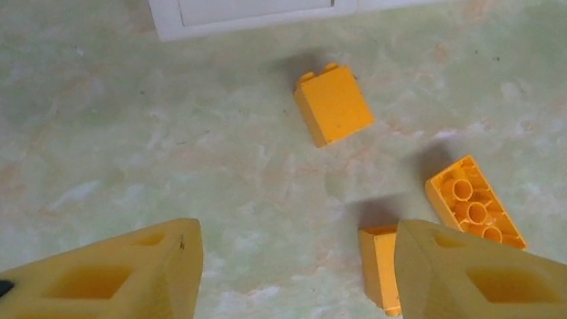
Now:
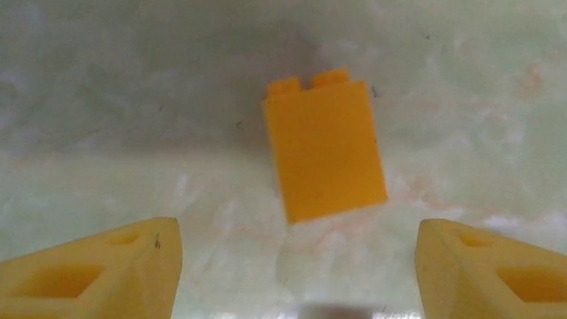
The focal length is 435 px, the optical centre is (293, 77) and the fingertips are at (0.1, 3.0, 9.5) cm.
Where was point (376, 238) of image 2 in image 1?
[378, 158]
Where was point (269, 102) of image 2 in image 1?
[298, 89]
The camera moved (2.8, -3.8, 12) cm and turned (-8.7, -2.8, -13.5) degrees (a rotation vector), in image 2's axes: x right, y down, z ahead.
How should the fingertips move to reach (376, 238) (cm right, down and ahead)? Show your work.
In image 1: (378, 158)
Lens distortion: small
Without the rotation = (378, 158) rotated by (8.7, 2.8, 13.5) degrees = (385, 112)
Shift in y = 112 - 238 = -126 px
Pixels from centre = 112 - 77 = 35 px
Depth = (focal length * move down - pixels from centre * move ahead) / shift = (435 * (-3.8) - 35 * 12) / (-126) = (-1653 - 420) / (-126) = -2073 / (-126) = 16.5 cm
Right of the camera = (x - centre x) * depth / focal length = (376 - 293) * 16.5 / 435 = 3.1 cm
Down from the camera = (y - centre y) * depth / focal length = (238 - 77) * 16.5 / 435 = 6.1 cm
Offset = (right, down, depth) - fingertips = (3.1, 6.1, 16.5) - (0.1, 3.0, 9.5) = (3.0, 3.1, 7.0) cm
Between the fingers? no
